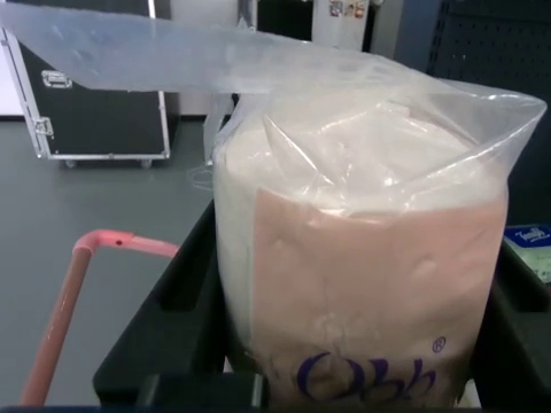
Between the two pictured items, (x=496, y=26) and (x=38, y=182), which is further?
(x=38, y=182)

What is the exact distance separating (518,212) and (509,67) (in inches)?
11.19

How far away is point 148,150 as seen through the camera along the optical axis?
103.90 inches

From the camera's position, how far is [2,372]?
1.474 meters

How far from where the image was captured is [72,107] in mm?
2394

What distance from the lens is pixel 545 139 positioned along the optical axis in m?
0.771

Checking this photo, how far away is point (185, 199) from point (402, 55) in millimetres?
1940

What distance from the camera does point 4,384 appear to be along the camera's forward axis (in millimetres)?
1434

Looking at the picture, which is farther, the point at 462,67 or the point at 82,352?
the point at 82,352

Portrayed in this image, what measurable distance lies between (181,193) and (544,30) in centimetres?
216.8

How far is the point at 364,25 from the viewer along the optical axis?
211.7 cm

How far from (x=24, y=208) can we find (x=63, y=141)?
1.590 ft

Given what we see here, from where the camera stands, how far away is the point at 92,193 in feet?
7.928

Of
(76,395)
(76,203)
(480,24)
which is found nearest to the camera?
(480,24)

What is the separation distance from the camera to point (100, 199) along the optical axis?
2.381 metres

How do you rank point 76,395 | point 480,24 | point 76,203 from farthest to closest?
point 76,203 > point 76,395 > point 480,24

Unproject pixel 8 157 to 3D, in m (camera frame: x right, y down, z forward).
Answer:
(-1.753, -0.321, 2.675)

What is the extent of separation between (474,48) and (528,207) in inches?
13.86

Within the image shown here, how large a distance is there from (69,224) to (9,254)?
302 mm

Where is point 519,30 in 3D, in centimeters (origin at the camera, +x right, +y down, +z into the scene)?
(43.1, -31.2, 63.6)

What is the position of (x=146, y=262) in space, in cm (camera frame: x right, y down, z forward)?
(-63.0, 27.6, 192.9)

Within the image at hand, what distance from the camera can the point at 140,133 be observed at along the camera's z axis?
8.422 feet

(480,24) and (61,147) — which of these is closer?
(480,24)
